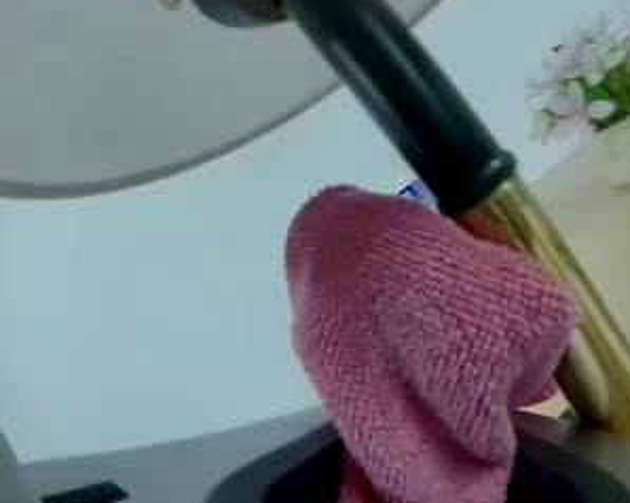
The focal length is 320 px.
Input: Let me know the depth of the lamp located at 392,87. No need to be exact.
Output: About 0.06 m.
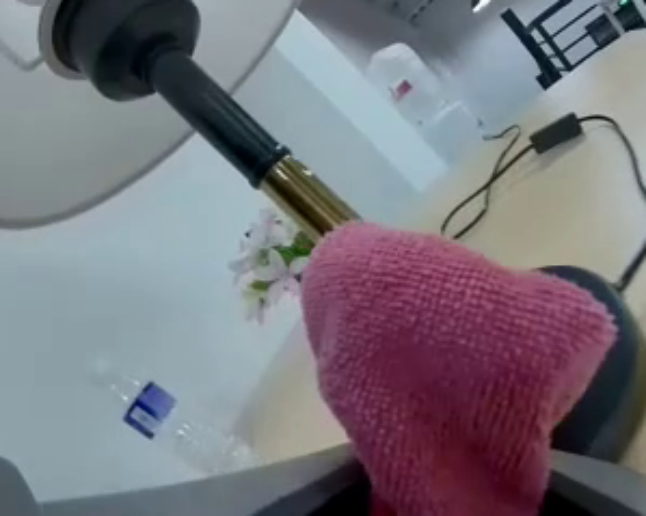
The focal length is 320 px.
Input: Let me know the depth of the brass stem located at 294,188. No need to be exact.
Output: About 0.11 m.
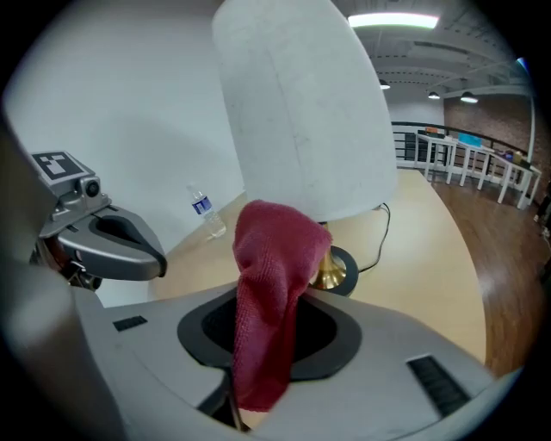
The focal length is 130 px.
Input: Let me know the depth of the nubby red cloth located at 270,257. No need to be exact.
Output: About 0.08 m.
